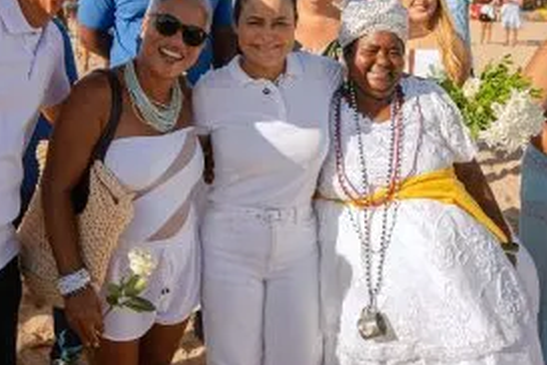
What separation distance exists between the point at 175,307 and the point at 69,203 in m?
0.68

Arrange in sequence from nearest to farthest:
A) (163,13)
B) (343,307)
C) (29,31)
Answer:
(29,31), (163,13), (343,307)

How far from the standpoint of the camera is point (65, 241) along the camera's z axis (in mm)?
2410

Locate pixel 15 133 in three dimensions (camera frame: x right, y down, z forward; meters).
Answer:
(-0.91, -0.17, 2.09)

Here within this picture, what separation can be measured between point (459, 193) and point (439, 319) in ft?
2.04

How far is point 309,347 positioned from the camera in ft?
9.64

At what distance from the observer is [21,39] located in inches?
80.1

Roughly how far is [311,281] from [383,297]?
34cm

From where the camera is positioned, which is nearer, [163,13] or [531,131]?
[163,13]

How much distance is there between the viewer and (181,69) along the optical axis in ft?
8.28

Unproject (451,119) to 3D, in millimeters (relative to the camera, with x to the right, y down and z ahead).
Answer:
(869, -310, 3056)

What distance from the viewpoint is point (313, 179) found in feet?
9.45

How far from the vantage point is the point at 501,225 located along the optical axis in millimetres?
3203

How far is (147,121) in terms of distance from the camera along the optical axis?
248 centimetres

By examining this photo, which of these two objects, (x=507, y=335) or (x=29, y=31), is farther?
(x=507, y=335)

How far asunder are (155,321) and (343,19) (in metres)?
1.68

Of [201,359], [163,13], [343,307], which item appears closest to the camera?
[163,13]

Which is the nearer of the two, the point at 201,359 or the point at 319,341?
the point at 319,341

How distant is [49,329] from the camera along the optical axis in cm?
466

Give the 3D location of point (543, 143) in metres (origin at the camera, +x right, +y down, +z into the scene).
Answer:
(1.60, -0.23, 3.72)

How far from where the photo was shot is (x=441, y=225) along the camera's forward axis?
2.89 m

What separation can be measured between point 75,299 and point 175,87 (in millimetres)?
1008

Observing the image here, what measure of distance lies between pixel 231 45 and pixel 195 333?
7.46 feet
